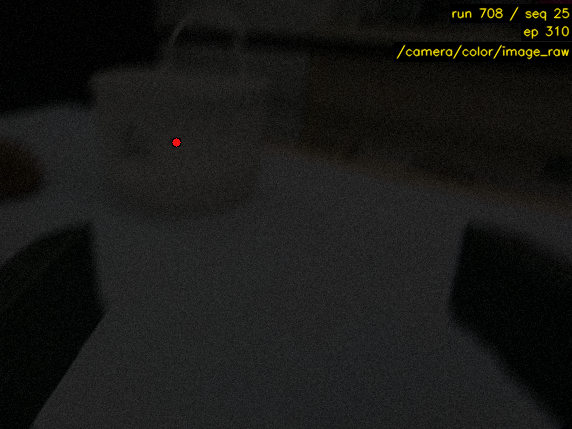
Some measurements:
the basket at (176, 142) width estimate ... 14.4 cm
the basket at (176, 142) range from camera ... 30.2 cm
